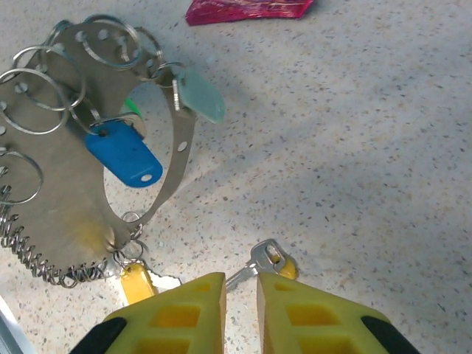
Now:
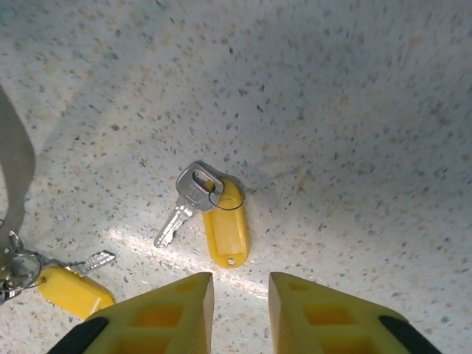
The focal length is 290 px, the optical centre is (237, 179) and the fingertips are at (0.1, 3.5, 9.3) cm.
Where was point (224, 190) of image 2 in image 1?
[285, 265]
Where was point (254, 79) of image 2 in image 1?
[328, 198]
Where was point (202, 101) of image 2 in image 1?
[289, 201]
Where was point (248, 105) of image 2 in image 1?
[319, 214]
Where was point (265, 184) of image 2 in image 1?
[315, 272]
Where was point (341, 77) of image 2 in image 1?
[390, 216]
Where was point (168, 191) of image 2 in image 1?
[244, 253]
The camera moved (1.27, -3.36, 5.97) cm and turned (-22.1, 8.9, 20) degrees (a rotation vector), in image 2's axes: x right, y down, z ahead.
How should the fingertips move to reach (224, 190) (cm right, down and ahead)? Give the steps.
Same point in image 1: (285, 265)
Lens distortion: small
Without the rotation = (285, 265) rotated by (22.1, -8.9, -20) degrees = (245, 139)
Shift in y = 139 - 190 = -51 px
Pixels from centre = 139 - 179 = -40 px
Depth = (focal length · move down - pixels from centre · move ahead) / shift = (290 · (-3.36) - (-40) · 5.97) / (-51) = (-974.4 - (-238.8)) / (-51) = -735.6 / (-51) = 14.4 cm
Right of the camera = (x - centre x) · depth / focal length = (224 - 237) · 14.4 / 290 = -0.6 cm
Down from the camera = (y - centre y) · depth / focal length = (190 - 179) · 14.4 / 290 = 0.5 cm
From the fingertips = (right, down, depth) - fingertips = (-0.6, 0.5, 14.4) - (0.1, 3.5, 9.3) = (-0.7, -3.0, 5.1) cm
Between the fingers? no
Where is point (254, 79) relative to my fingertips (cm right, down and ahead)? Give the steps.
Same point in image 1: (328, 198)
Lens distortion: small
Without the rotation = (328, 198) rotated by (22.1, -8.9, -20) degrees = (266, 60)
Shift in y = 60 - 79 = -19 px
Pixels from centre = 60 - 179 = -119 px
Depth = (focal length · move down - pixels from centre · move ahead) / shift = (290 · (-3.36) - (-119) · 5.97) / (-19) = (-974.4 - (-710.43)) / (-19) = -263.97 / (-19) = 13.9 cm
Right of the camera = (x - centre x) · depth / focal length = (254 - 237) · 13.9 / 290 = 0.8 cm
Down from the camera = (y - centre y) · depth / focal length = (79 - 179) · 13.9 / 290 = -4.8 cm
From the fingertips = (right, down, depth) - fingertips = (0.8, -4.8, 13.9) - (0.1, 3.5, 9.3) = (0.7, -8.3, 4.6) cm
Between the fingers? no
